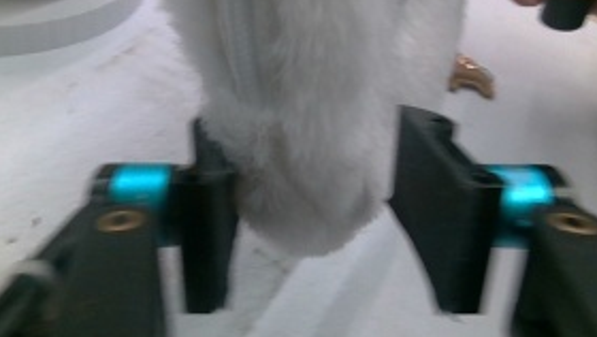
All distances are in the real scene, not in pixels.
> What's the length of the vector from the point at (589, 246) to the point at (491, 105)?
23.1 cm
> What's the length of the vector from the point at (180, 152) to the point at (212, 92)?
10.2 cm
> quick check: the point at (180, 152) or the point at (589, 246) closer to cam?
The point at (589, 246)
